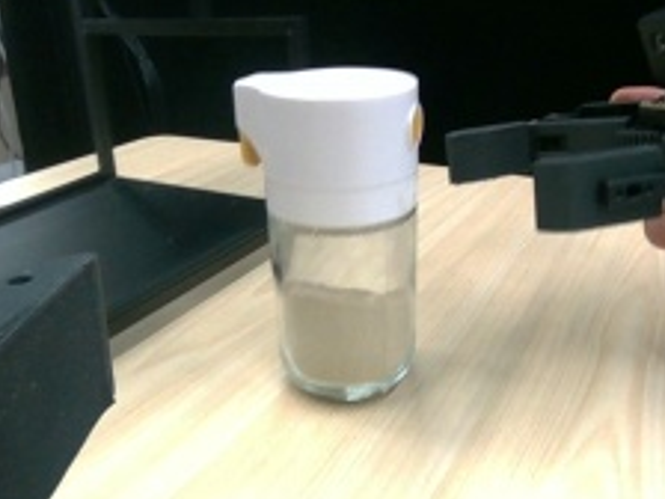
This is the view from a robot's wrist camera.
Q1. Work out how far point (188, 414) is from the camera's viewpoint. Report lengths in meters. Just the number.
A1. 0.256

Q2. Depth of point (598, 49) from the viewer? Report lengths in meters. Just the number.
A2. 0.928

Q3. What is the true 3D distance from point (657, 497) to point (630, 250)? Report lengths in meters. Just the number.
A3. 0.197

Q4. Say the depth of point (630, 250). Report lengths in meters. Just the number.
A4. 0.369

